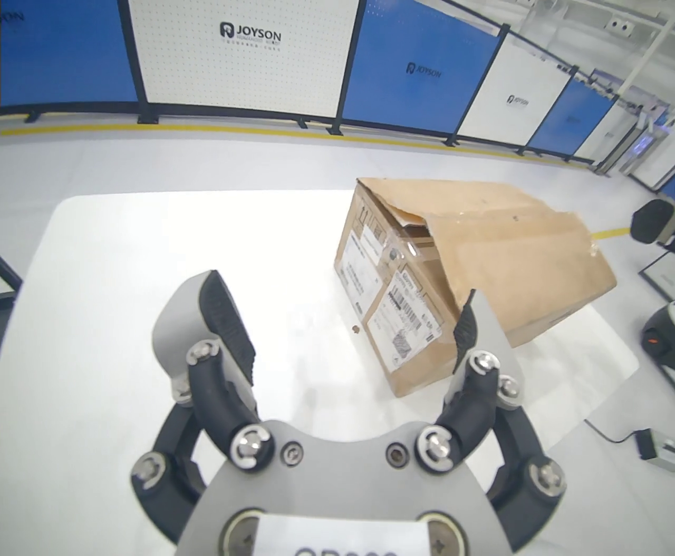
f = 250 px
How far is the point at (x=427, y=242) from where the picture was taken in cm? Just the number.
27.0
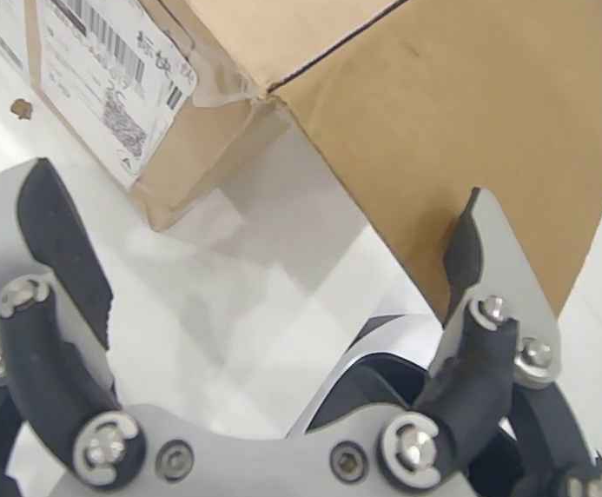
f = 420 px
How far is the point at (x=595, y=334) from where the picture was taken in cm? Just the number.
163.7
